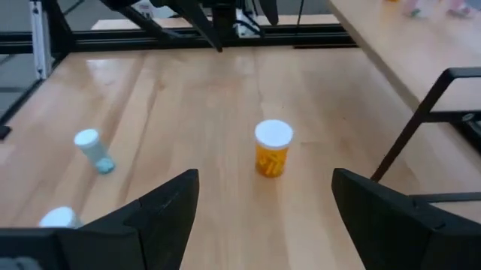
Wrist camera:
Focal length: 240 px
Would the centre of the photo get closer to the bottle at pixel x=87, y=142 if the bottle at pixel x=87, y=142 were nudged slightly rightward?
yes
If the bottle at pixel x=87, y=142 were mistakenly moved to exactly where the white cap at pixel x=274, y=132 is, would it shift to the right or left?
right
